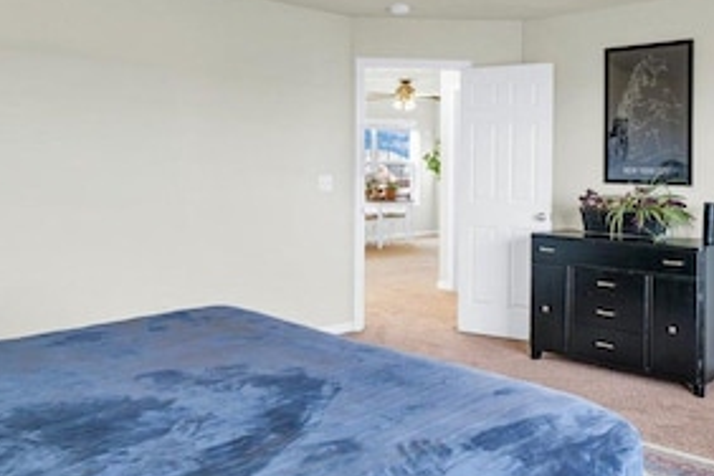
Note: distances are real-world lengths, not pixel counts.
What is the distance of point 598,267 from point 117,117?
3.07 metres

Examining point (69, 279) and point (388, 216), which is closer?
point (69, 279)

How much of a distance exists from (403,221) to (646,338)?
781 centimetres

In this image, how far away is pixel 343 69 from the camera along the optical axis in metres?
5.42

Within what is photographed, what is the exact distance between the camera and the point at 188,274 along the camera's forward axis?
4.80 meters

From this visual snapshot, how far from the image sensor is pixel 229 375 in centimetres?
223

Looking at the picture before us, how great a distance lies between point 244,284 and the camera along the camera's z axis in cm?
506

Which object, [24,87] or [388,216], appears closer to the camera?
[24,87]

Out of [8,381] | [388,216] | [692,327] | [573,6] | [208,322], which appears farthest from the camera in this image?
[388,216]

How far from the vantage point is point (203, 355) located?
247 centimetres

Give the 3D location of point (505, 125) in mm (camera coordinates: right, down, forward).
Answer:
(1156, -872, 5261)

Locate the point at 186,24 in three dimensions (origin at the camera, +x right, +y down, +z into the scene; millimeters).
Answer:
(-1053, -1383, 4647)

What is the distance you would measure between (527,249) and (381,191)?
20.8 feet

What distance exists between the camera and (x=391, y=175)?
11.9 meters

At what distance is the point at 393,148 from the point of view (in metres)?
11.9

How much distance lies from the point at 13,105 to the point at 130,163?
682 millimetres

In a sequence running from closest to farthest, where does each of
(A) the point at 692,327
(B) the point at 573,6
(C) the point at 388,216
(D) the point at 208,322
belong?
(D) the point at 208,322 → (A) the point at 692,327 → (B) the point at 573,6 → (C) the point at 388,216

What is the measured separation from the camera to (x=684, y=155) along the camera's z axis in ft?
14.3

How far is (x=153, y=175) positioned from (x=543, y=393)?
3.30 metres

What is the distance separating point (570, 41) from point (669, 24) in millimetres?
807

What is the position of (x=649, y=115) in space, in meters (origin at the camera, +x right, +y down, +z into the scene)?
(2.01, -0.84, 4.50)

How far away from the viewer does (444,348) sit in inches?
203

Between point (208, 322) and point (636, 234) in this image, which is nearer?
point (208, 322)
